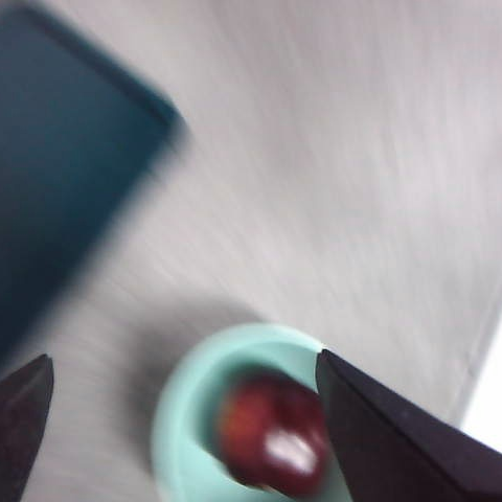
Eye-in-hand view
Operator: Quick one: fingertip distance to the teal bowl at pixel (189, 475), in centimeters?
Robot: The gap is 18.2cm.
